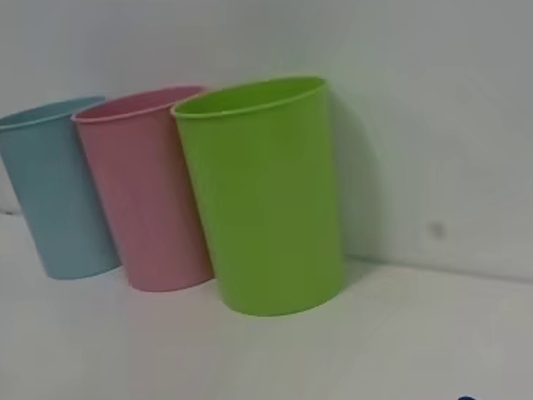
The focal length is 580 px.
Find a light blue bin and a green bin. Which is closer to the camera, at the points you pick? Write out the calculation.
Light blue bin: at (44, 158), depth ≈ 68.7 cm
Green bin: at (263, 181), depth ≈ 52.5 cm
Compare the depths: 52.5 < 68.7
Answer: green bin
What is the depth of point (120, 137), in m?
0.603
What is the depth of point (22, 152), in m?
0.688
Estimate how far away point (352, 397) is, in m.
0.465
